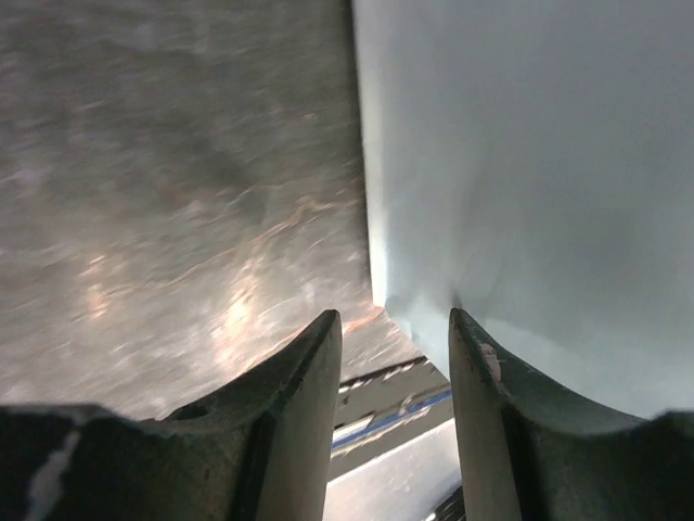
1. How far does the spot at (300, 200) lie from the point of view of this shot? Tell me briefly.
Maybe 14.7 cm.
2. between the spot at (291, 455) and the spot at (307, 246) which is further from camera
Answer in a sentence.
I think the spot at (307, 246).
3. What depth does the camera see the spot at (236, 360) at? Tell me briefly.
18.4 cm, roughly.
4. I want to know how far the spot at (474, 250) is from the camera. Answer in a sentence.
It's about 14.0 cm away.
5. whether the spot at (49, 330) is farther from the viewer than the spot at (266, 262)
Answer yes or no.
no
